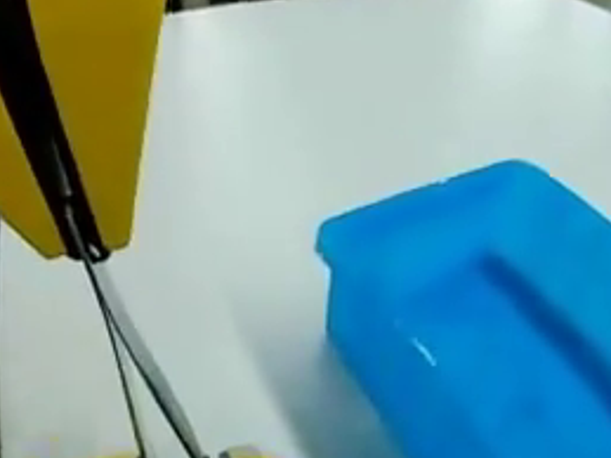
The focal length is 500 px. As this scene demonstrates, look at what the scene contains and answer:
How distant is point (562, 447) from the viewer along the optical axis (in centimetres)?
16.0

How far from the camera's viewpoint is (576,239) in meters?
0.196

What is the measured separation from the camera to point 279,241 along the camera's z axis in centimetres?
25.2

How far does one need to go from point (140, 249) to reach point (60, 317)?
5.7 centimetres

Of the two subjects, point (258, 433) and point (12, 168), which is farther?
point (258, 433)

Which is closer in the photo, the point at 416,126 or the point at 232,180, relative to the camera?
the point at 232,180

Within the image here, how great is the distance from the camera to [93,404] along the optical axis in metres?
0.168

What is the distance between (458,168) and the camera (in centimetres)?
31.7

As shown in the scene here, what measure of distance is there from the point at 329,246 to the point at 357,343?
0.124ft

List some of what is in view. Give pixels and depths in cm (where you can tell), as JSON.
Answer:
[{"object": "blue container", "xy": [550, 390], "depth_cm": 18.1}, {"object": "thin metal tweezers", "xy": [161, 397]}]

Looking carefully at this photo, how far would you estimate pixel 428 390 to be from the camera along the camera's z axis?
0.140 meters

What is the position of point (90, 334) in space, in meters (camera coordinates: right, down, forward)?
(-0.090, 0.046, 0.195)

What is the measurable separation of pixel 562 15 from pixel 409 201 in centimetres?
82.6

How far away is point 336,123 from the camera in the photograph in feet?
1.177

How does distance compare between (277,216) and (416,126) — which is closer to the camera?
(277,216)

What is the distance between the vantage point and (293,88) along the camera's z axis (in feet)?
1.344

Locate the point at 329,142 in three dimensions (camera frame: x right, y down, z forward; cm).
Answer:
(1.7, -5.8, 33.7)

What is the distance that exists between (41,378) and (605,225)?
9.45 inches
